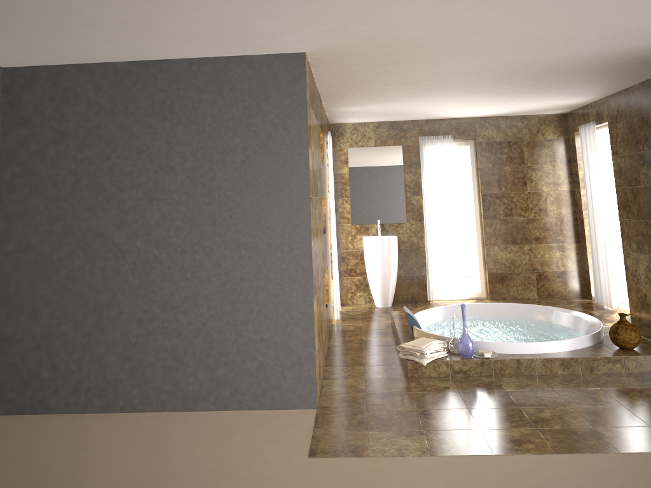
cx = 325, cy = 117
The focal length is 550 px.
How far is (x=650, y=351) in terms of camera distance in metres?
4.35

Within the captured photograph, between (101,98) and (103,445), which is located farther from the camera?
(101,98)

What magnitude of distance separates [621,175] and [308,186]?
4.15m

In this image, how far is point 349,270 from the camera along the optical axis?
7558 millimetres

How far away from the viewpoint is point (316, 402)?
3.73 m

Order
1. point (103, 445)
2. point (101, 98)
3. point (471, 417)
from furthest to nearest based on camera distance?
point (101, 98)
point (471, 417)
point (103, 445)

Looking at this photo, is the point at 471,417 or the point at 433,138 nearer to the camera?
the point at 471,417

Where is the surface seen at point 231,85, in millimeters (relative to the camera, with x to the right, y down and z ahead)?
(-705, -241, 4101)

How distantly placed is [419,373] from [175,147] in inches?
102

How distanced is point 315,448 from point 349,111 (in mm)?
4251

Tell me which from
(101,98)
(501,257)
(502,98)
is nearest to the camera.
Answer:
(101,98)

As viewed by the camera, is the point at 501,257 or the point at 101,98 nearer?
the point at 101,98

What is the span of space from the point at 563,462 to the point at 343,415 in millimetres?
1346

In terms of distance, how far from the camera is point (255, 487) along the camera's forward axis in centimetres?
273

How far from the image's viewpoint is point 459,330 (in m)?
5.40

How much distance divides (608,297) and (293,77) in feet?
16.3

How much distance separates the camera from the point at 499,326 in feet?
18.1

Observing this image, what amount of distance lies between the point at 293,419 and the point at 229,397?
0.49 meters

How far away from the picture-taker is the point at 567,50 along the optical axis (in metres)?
4.34

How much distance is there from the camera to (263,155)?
13.1ft

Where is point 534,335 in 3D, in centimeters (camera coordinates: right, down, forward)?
(195, 204, 513)

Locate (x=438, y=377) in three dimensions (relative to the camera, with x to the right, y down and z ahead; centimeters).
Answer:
(89, 203, 429)

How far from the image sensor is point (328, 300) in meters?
5.79
